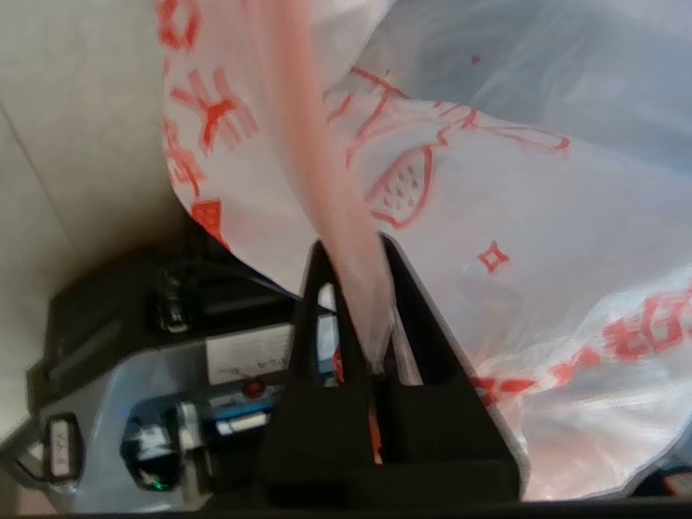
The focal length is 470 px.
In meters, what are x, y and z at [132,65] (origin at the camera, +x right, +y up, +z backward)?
(-0.220, 0.199, -0.469)

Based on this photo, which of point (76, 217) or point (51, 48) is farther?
point (76, 217)

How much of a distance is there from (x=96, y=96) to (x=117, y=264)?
0.827 feet

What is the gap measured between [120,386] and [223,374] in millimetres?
99

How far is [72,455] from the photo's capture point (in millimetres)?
376

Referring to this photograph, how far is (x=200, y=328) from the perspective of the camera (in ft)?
1.46

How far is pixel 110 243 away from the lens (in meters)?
0.62

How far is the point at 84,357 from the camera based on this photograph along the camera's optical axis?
17.45 inches

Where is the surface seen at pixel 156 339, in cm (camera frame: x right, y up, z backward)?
(-17.8, -7.5, -42.7)

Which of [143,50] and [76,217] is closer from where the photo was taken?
[143,50]

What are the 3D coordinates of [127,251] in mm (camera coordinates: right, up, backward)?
(-306, 11, -637)

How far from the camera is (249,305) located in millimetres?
452

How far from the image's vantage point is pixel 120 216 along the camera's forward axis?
1.945ft

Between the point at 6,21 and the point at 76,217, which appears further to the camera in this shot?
the point at 76,217

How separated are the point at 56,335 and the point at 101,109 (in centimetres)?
25.8

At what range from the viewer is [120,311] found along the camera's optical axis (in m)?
0.45

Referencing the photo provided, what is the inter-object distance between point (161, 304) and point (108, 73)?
243 mm

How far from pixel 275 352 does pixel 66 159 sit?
0.32 metres

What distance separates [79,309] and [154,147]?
205 millimetres

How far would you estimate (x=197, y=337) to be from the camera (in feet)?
1.43

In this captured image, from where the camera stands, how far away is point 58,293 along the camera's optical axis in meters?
0.64
